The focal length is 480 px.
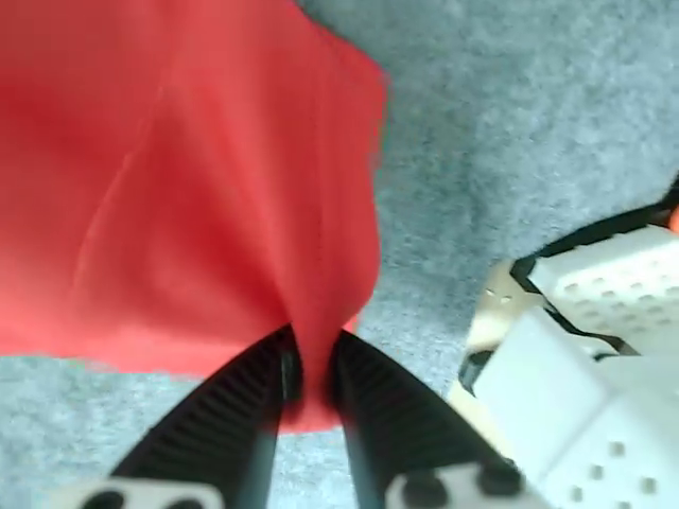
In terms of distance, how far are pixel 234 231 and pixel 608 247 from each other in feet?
0.449

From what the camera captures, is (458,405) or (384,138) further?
(458,405)

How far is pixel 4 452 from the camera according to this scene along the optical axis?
191mm

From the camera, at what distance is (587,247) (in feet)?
0.599

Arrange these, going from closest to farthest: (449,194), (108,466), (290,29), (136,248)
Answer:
1. (290,29)
2. (136,248)
3. (449,194)
4. (108,466)

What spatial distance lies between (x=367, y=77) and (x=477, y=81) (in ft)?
0.123

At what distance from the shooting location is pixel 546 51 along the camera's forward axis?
0.504ft

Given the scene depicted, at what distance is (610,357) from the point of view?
16.6 centimetres

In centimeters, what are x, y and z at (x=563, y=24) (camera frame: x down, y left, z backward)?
(-7.2, -7.1, -15.1)

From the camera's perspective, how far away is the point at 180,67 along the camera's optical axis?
0.132 metres

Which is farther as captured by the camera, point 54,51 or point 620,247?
point 620,247

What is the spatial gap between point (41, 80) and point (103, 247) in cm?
4.9

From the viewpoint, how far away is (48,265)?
0.147 metres

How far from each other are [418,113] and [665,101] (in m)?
0.089

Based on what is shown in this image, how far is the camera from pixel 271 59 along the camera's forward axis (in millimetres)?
127

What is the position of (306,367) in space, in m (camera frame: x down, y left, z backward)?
(0.030, 0.008, -0.127)

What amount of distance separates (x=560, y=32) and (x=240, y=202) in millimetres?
114

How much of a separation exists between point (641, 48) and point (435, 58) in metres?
0.071

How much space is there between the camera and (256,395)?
0.338 feet

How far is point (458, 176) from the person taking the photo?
0.169 metres

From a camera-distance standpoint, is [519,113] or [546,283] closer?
[519,113]

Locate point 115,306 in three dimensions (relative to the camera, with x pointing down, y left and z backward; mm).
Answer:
(16, 70, -151)

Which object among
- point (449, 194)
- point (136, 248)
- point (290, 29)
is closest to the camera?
point (290, 29)
